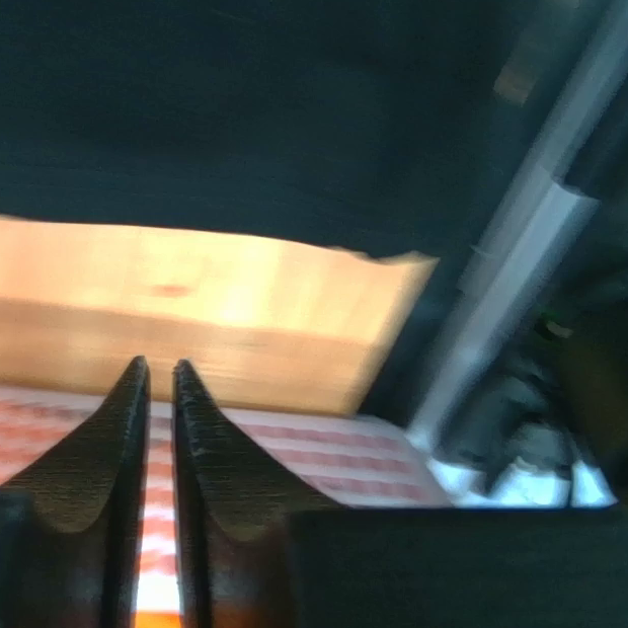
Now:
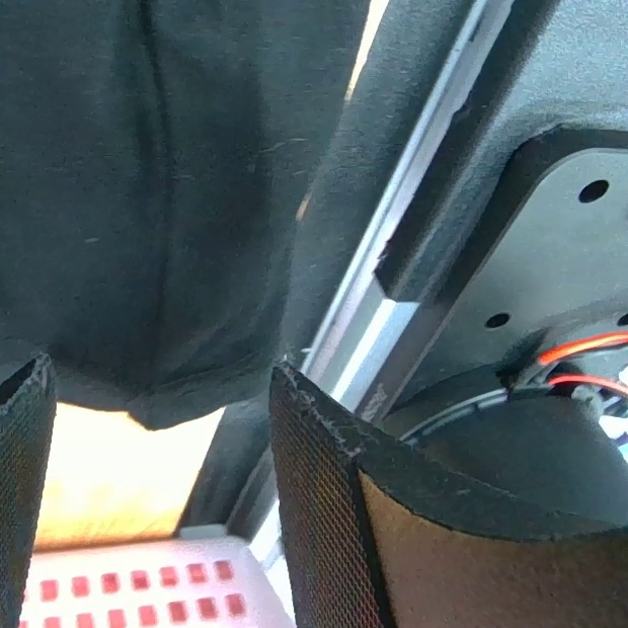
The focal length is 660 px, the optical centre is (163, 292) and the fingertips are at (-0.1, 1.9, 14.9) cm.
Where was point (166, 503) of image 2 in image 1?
[345, 380]
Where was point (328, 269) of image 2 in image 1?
[506, 170]
